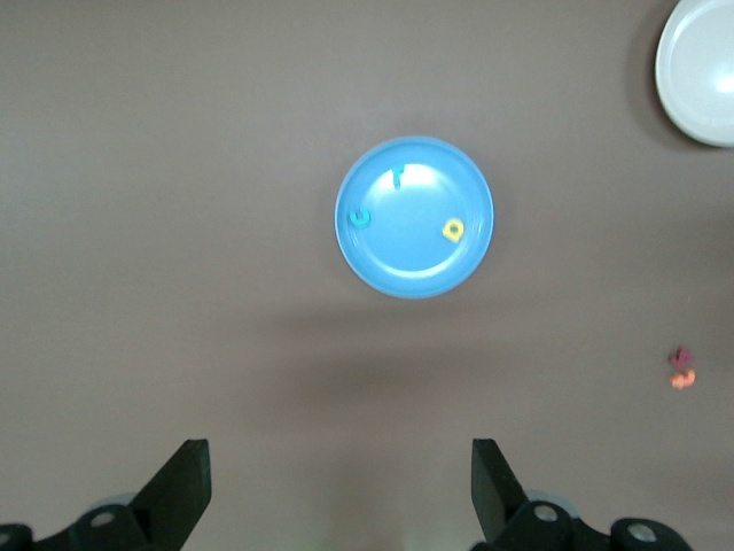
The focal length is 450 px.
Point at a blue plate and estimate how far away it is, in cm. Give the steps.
Position in the image: (414, 215)
Edges: (414, 137), (414, 297)
Span in the image = 297 − 137 = 160 px
Actual span ≈ 19.9 cm
Depth = focal length × actual span / span in the image = 450 × 19.9 / 160 = 56.0 cm
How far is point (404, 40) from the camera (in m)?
0.54
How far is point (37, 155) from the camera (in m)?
0.57
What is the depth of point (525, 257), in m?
0.58
